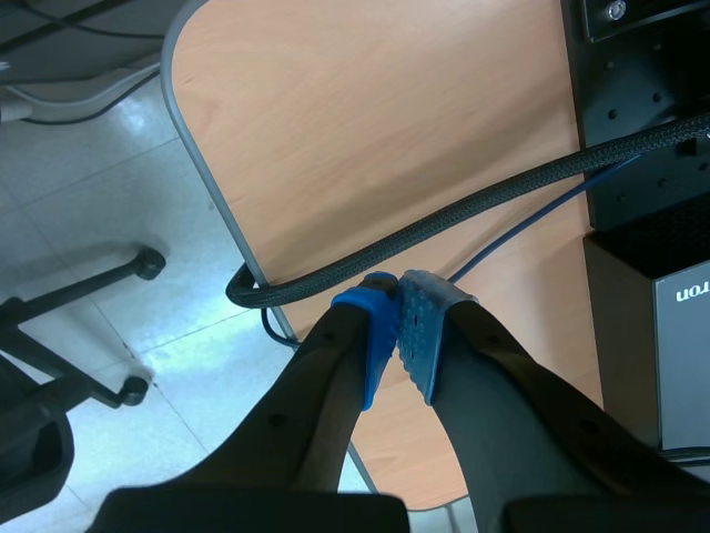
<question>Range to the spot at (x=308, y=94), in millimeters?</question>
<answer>It's 268 millimeters away.</answer>
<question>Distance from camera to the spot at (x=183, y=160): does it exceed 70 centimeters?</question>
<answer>yes</answer>
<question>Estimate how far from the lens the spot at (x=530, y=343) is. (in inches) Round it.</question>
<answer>Depth: 14 inches.</answer>
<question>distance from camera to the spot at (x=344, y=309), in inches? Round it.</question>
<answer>I'd estimate 4 inches.</answer>
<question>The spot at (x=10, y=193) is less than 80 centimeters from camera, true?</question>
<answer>no</answer>
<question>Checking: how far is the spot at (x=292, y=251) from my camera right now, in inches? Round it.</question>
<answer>Maybe 12 inches.</answer>
